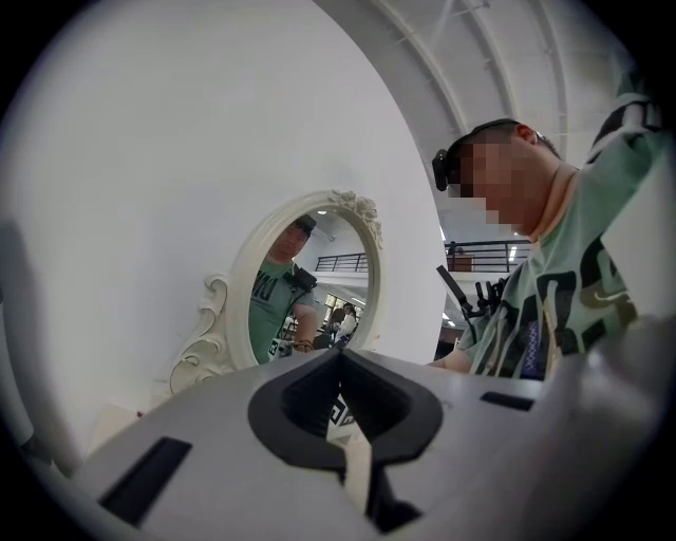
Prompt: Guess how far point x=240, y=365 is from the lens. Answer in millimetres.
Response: Looks like 289 mm.

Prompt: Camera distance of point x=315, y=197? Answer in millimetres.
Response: 416 mm from the camera.

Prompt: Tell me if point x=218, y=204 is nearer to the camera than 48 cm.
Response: yep

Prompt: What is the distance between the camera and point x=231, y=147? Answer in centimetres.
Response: Point x=231, y=147 sits about 28.0 cm away.

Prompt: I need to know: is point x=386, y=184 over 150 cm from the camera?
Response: nope

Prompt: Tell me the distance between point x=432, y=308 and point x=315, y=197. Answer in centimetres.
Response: I get 132.6 cm.

